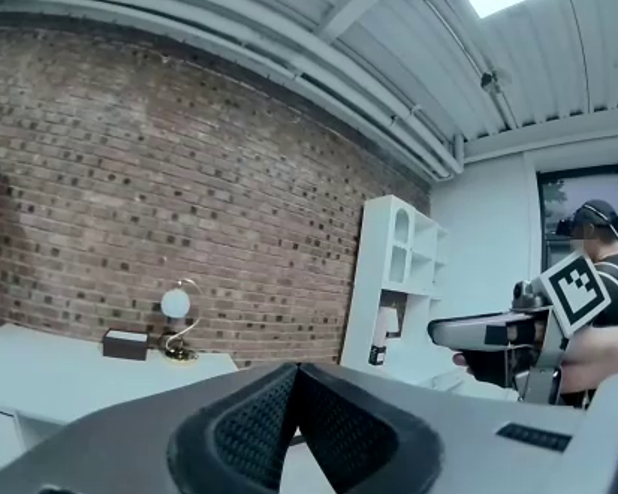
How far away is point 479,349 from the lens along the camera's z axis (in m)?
0.19

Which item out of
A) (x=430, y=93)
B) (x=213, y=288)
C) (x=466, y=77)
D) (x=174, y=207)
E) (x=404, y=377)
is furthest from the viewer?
(x=430, y=93)

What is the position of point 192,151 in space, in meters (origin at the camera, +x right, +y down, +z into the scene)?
(-0.630, -0.523, 1.093)

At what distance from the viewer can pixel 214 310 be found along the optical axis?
1.15 metres

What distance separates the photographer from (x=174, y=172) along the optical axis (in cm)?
104.1

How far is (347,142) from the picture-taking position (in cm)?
176.3

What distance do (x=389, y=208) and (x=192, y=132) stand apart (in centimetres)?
133.8

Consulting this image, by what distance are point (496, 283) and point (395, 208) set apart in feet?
4.00

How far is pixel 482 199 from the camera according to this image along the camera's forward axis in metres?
1.96

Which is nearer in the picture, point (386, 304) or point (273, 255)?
point (273, 255)

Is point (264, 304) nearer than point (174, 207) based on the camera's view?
No

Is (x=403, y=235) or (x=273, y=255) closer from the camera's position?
(x=273, y=255)

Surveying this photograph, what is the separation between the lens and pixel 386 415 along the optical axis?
0.197 feet

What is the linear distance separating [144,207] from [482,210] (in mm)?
2722

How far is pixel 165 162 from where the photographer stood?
1013mm

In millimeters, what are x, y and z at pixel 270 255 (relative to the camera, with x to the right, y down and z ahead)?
(-234, 49, 1344)

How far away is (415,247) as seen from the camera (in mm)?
1716

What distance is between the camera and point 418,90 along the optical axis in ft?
5.48

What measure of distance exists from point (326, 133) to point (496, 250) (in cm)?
181.7

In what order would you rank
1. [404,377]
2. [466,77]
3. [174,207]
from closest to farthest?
[174,207] < [404,377] < [466,77]

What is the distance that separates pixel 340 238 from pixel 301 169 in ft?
1.87

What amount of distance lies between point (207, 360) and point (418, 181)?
2.58 metres

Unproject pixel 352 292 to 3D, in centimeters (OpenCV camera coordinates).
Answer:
(33.8, 35.4, 172.4)
